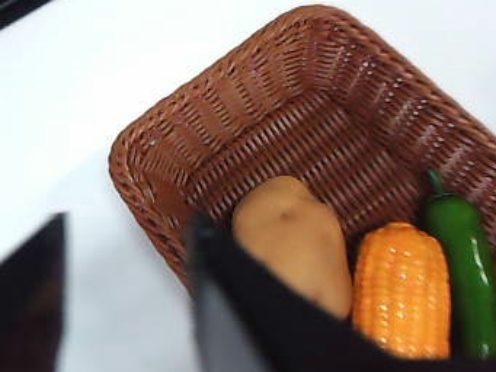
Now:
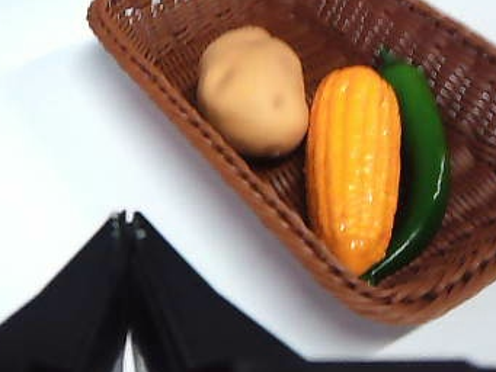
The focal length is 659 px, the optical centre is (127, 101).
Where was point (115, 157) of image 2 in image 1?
[158, 302]
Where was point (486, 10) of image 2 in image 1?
out of view
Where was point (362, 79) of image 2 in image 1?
[407, 254]
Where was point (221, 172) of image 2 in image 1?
out of view
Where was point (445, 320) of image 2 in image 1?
out of view
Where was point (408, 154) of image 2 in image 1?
[458, 319]
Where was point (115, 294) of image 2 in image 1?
on the gripper
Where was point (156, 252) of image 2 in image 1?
on the gripper
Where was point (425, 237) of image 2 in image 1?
out of view
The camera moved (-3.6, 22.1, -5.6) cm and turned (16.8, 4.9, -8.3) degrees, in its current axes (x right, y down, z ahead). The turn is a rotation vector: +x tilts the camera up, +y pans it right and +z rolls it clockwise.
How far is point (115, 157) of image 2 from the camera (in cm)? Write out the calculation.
In image 1: (158, 302)
Lens distortion: small
Corrected for the turn = (158, 302) rotated by (-16.8, -4.9, 8.3) degrees = (52, 540)
Disparity in y = 540 − 157 = 383 px
Pixels from centre = 540 − 101 = 439 px
Depth = (focal length × move down − pixels from centre × move ahead) / disparity = (659 × 22.1 − 439 × (-5.6)) / 383 = (14563.9 − (-2458.4)) / 383 = 17022.3 / 383 = 44.4 cm
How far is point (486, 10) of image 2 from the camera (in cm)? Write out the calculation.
In image 1: out of view, so can't triangulate
Depth by eye ≈ 52.8 cm
